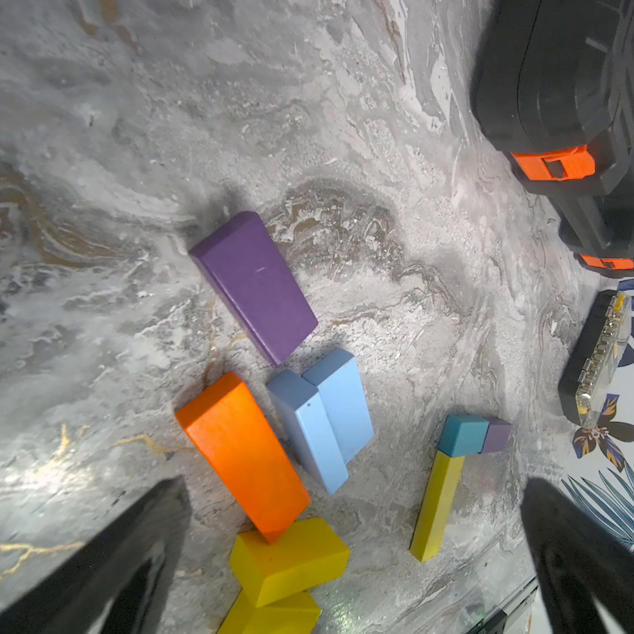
For a straight-on approach to the long yellow block at column 437, row 505, what lateral and vertical repositioning does the gripper need first?
a) 7.1 centimetres left, 19.7 centimetres down b) 7.1 centimetres right, 19.7 centimetres up c) 7.1 centimetres right, 19.7 centimetres down d) 7.1 centimetres left, 19.7 centimetres up
c)
Looking down the gripper's axis, how far ahead of the tips is the long yellow block at column 437, row 505?
a) 13.5 centimetres b) 7.1 centimetres
a)
